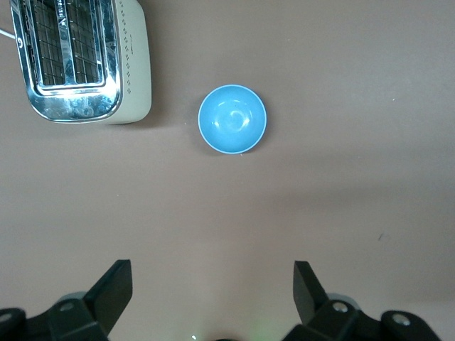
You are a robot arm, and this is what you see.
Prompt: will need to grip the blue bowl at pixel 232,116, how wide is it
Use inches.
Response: That'd be about 5.3 in.

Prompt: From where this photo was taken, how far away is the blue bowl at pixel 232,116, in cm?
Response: The depth is 57.4 cm.

